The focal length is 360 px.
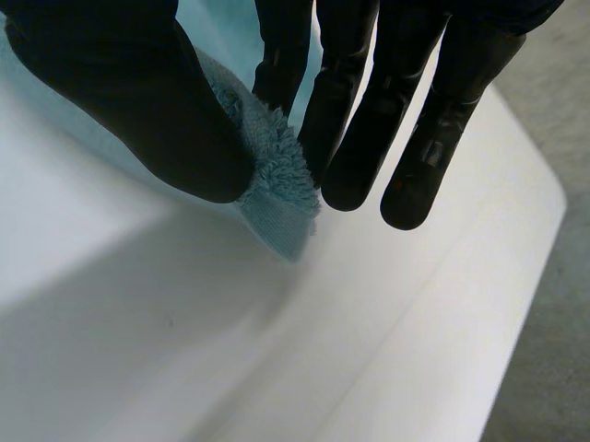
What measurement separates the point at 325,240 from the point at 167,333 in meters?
0.154

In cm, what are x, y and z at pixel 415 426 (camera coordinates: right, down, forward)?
(11.1, 18.9, 32.5)

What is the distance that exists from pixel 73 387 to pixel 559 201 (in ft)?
2.447

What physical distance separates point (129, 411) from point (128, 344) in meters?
0.038

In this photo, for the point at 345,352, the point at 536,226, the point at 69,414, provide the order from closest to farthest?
1. the point at 69,414
2. the point at 345,352
3. the point at 536,226

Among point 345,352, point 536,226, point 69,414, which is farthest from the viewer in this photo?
point 536,226

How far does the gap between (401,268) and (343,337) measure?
10.5 cm

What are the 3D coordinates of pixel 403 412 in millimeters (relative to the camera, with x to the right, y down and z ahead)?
(99, 174, 321)

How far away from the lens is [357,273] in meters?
0.334

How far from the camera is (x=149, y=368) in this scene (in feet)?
0.736

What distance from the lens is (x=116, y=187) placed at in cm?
23.6

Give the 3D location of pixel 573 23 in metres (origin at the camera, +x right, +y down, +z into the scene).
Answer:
(0.408, -0.282, 0.522)

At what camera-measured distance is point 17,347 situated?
193 millimetres

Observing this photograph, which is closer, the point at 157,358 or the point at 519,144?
the point at 157,358

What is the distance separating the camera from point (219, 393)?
24.4cm

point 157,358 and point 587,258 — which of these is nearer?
point 157,358

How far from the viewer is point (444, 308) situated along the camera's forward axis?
1.262 ft

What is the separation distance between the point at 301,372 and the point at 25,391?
0.175 m

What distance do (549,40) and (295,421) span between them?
63.7 centimetres

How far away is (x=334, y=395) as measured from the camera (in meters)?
0.290

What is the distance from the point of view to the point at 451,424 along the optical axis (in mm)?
346

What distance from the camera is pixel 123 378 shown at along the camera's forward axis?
215 millimetres

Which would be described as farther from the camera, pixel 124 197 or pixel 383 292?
pixel 383 292
